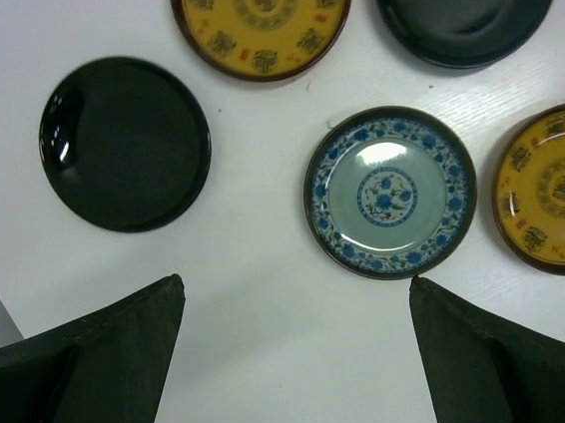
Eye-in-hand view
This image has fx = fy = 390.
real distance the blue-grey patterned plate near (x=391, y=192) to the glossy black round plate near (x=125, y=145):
24.0 cm.
